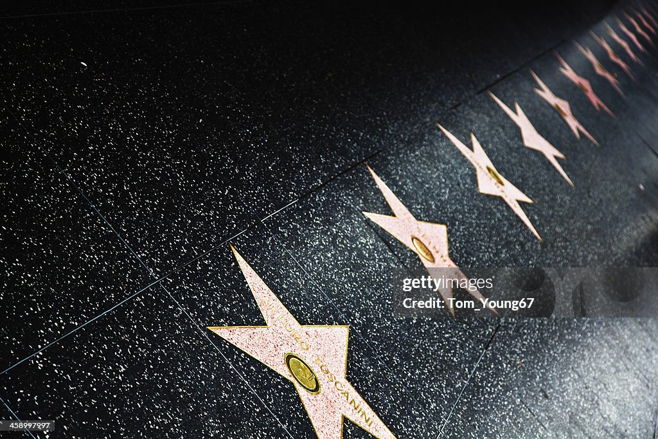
1. ok so the pink terrazzo star located at (419, 240) and the gold circular emblem located at (302, 373), which one is further away from the camera in this shot
the pink terrazzo star
2. Pixel (265, 288) is how far from the camera?
8.3 feet
3. Say how far pixel (22, 152) is from the pink terrazzo star located at (419, 240).
4.7 feet
4. So how far away from us is pixel (140, 329) in this picture?
7.5 feet
5. Checking: how far is pixel (2, 112) from my camera right now?
8.3 feet
6. From the camera, how far is pixel (22, 152)?
8.1 feet
7. What's the as-the-crow-flies distance from pixel (2, 112) to the gold circular emblem located at (302, 373)?
4.1 feet
